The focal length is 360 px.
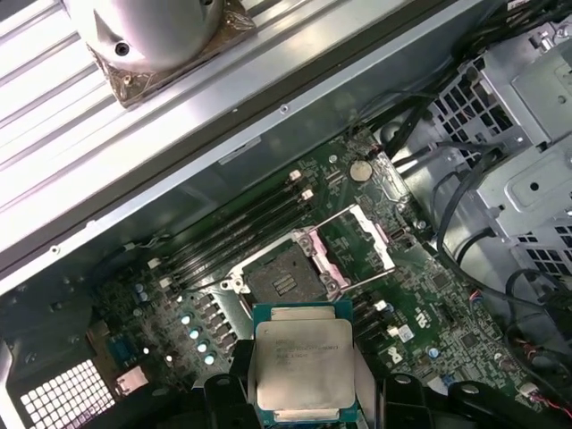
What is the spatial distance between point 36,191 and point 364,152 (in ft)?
1.086

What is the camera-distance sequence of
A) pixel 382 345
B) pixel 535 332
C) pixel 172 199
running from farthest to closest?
pixel 535 332
pixel 382 345
pixel 172 199

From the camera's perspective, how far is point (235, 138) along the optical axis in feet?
0.596

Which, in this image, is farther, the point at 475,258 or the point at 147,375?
the point at 475,258

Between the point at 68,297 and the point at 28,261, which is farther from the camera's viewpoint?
the point at 68,297

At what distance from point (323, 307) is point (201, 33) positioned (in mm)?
297

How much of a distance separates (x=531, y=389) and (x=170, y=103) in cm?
43.1

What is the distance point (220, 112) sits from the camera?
14.24 inches

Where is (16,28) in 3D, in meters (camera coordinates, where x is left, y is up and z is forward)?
(0.284, 0.202, 0.373)

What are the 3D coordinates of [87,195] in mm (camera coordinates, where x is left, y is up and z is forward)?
(200, 24, 358)

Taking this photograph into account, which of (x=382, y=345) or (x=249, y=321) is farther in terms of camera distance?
(x=249, y=321)

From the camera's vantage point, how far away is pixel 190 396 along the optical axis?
11.0 cm

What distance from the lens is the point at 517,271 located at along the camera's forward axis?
1.014 feet

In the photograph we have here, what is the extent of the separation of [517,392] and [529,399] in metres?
0.011

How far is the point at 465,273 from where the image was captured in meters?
0.312

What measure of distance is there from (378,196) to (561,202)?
0.443ft

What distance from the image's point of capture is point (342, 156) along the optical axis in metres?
0.330

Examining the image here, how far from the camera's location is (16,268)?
179 millimetres

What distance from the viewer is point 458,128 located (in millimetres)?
316

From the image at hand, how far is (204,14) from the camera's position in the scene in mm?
331

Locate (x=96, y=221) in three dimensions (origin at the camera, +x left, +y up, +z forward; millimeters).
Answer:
(96, -1, 180)

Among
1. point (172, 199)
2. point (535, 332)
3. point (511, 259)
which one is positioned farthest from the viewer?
point (511, 259)

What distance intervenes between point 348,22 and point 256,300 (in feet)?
0.964
